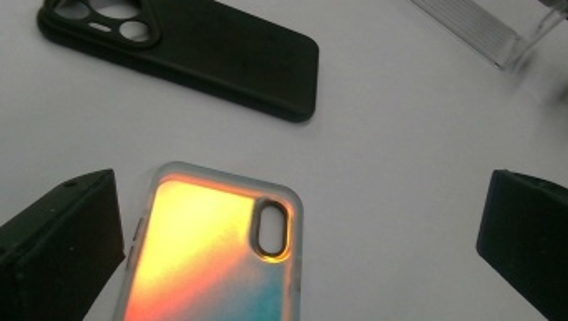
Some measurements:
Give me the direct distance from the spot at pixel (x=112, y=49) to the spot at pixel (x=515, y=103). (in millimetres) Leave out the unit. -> 333
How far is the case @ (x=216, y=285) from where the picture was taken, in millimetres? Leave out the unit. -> 156
